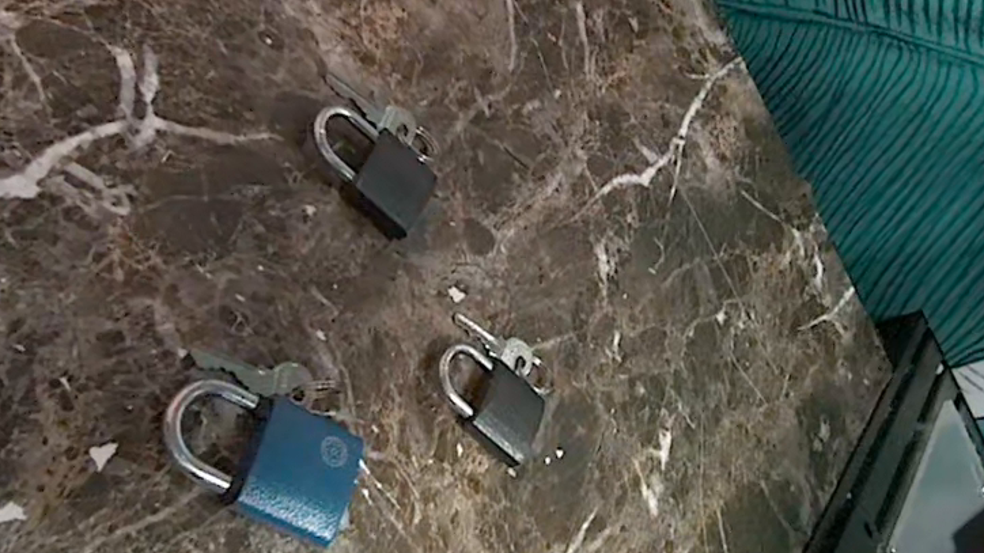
Prompt: In the camera image, which way does the gripper travel when it goes straight from the small black padlock @ (393, 181) over to the silver padlock shackle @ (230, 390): left or right?
Response: Left.

Prompt: Seen from the camera, does reaching the silver padlock shackle from its right put the hand between the small black padlock @ (393, 181) and the silver padlock shackle?
Response: Yes.

Prompt: If x were measured leftward from the right edge, which of the blue padlock @ (292, 487) and the image centre would have the higher x, the object or the centre?
Response: The object.

Prompt: Which image half, right or left, should the arm drop a lid in so it is on the other side from the blue padlock @ (292, 487)?
Response: Right.

